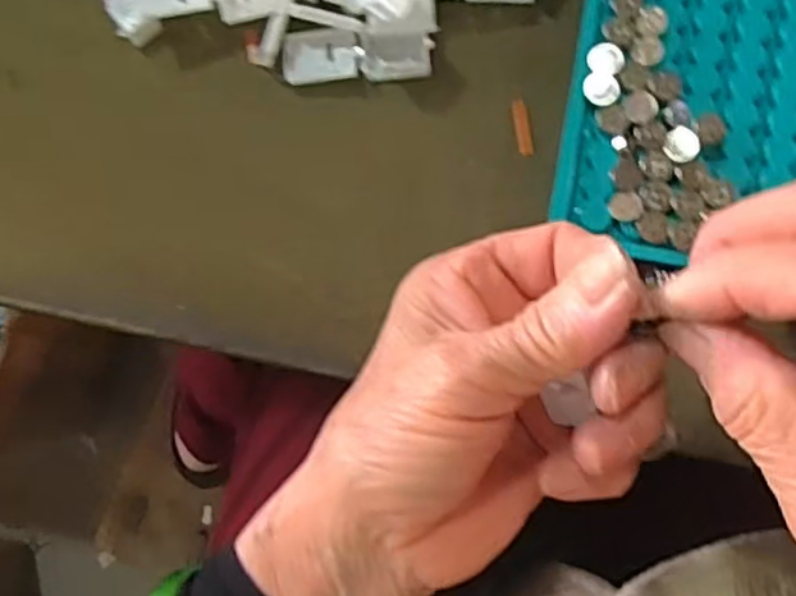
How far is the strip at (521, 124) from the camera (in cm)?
30.3
